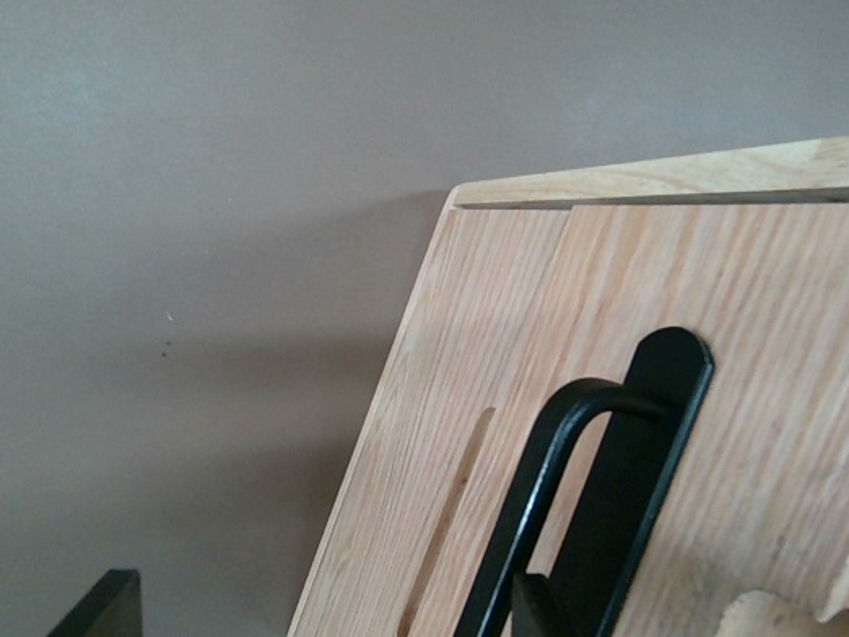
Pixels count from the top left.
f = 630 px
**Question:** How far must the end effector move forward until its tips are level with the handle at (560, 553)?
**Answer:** about 2.9 centimetres

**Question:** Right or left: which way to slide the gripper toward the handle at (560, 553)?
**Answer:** right

